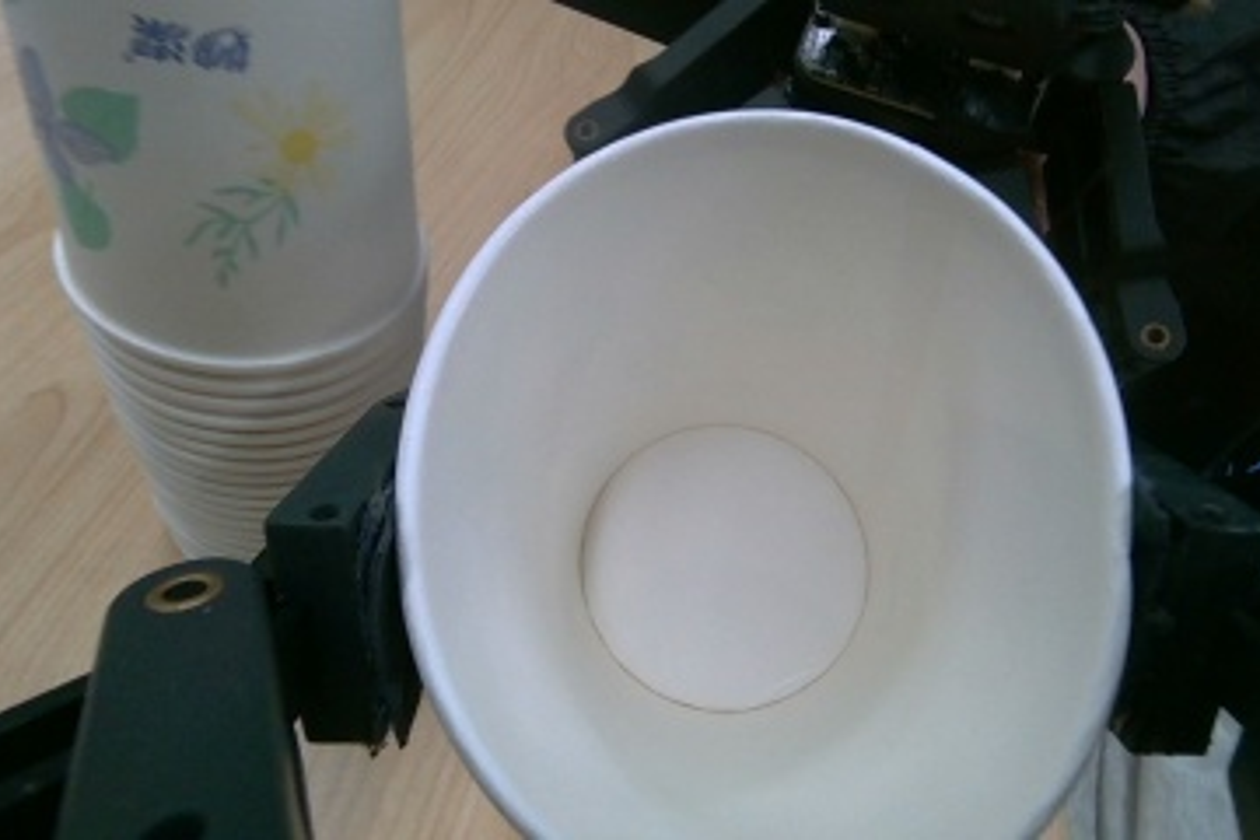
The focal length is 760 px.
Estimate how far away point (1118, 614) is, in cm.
6.9
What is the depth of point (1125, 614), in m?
0.069
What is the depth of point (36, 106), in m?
0.115
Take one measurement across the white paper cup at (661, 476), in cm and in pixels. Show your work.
Physical size: about 6.8 cm
Edges: (400, 476), (1128, 476)
Size in the image = 1128 - 400 = 728 px
